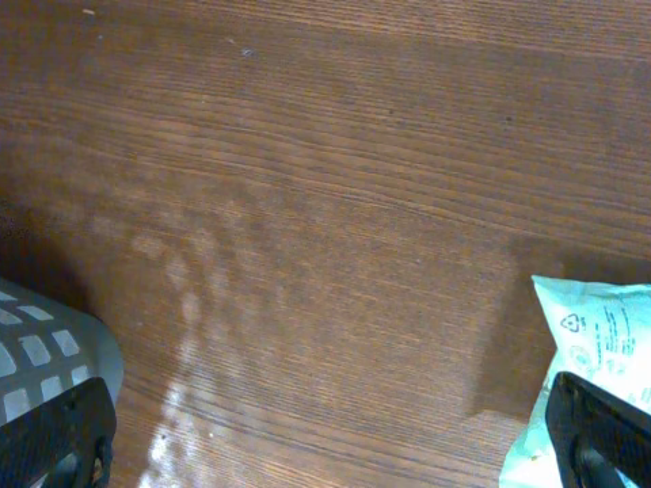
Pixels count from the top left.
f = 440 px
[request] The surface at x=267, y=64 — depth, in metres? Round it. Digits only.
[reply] 0.29
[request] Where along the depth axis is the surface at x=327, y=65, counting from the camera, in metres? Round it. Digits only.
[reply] 0.28
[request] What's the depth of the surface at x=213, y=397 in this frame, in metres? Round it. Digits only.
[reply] 0.30
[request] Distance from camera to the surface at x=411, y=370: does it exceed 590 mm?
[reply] no
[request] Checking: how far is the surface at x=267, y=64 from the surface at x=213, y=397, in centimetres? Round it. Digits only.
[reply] 22
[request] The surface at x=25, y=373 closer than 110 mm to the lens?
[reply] no
